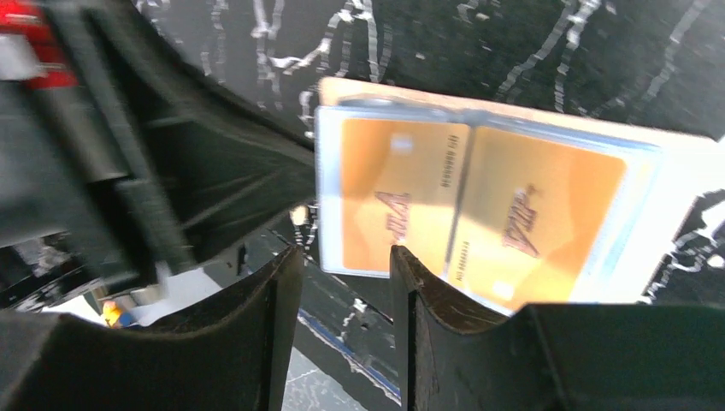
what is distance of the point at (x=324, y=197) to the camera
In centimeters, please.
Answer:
17.9 centimeters.
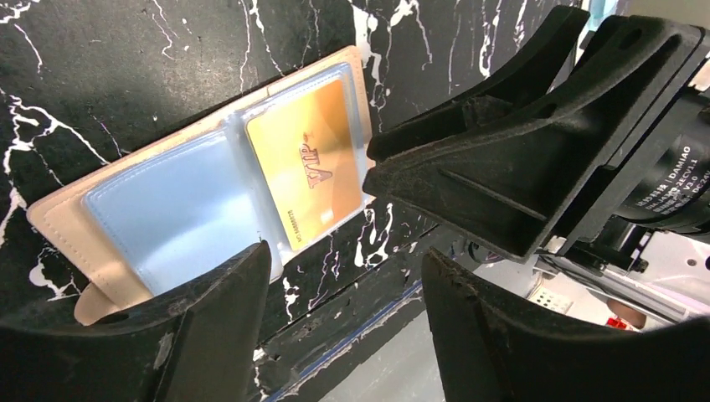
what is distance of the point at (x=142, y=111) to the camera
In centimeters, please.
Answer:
13.6 centimeters.
